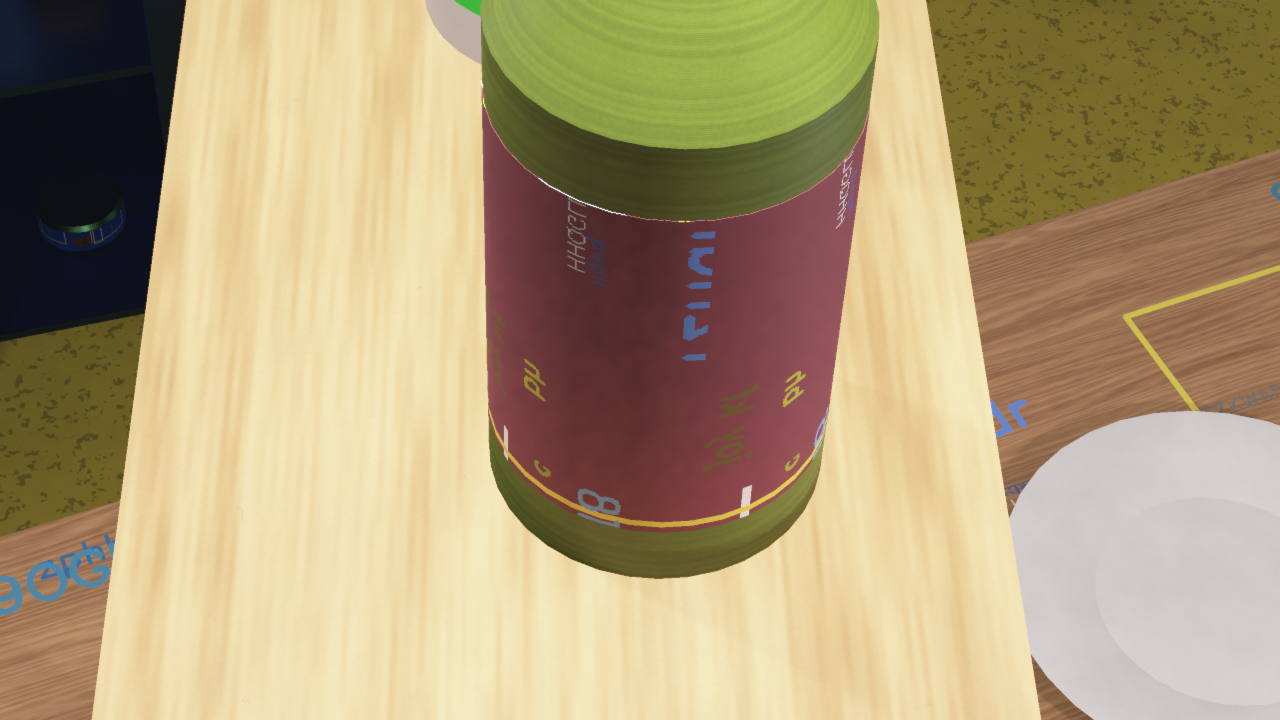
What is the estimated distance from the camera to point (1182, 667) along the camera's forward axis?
3.620ft

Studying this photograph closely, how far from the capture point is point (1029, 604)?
43.75 inches

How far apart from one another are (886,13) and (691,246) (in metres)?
0.202

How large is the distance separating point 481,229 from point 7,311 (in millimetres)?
1974

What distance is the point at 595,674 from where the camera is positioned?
0.485m

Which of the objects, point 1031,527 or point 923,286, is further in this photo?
point 1031,527

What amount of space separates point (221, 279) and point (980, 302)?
0.744m

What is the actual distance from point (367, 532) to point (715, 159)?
130 millimetres

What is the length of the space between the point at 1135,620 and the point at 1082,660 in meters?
0.039

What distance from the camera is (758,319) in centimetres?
44.9

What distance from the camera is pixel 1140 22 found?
2799mm

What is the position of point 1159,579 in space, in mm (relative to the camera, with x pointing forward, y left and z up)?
(1135, -231, -98)

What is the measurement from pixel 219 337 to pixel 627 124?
15.6 centimetres

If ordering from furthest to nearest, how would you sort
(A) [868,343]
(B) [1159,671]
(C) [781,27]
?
(B) [1159,671], (A) [868,343], (C) [781,27]

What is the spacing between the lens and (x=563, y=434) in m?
0.476

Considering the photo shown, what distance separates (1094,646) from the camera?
1103 mm

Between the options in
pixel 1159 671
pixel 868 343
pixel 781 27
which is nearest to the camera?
pixel 781 27

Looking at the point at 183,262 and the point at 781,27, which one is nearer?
the point at 781,27

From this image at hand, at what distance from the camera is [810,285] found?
453 millimetres

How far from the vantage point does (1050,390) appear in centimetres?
121.2

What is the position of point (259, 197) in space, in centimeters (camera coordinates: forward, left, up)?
(56.6, 8.5, 3.6)

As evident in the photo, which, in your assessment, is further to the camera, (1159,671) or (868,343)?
(1159,671)

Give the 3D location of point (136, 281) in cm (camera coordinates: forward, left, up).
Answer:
(248.2, 49.0, 7.6)
